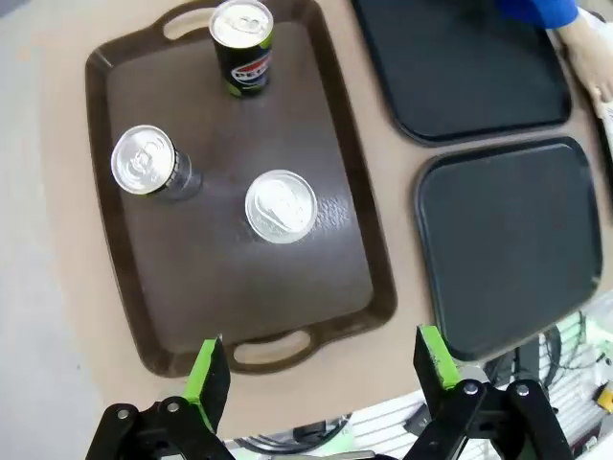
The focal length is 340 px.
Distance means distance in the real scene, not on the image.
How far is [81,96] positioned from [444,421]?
456 millimetres

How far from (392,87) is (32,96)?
462 mm

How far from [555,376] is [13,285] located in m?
1.02

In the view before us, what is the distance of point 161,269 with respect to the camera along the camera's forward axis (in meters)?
0.35

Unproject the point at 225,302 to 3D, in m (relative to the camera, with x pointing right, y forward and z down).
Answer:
(-0.095, 0.363, 0.060)

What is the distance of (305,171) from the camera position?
0.36m

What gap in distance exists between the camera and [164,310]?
355 millimetres

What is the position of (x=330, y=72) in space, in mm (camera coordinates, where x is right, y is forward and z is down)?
(20, 353, -196)

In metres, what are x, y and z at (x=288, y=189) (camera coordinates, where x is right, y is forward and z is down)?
(-0.018, 0.246, -0.042)

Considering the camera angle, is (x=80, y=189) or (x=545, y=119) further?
(x=545, y=119)

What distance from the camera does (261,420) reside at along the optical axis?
0.38m

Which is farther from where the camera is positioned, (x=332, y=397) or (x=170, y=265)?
(x=332, y=397)

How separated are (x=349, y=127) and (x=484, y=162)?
185mm

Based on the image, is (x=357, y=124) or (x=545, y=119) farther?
(x=545, y=119)

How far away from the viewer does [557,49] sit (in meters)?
0.41

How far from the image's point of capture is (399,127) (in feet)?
1.22

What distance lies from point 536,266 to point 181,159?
0.46 metres

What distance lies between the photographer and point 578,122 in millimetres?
423

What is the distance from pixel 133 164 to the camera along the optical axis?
23.0 cm

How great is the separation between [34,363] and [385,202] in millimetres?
500

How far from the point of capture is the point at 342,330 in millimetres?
373
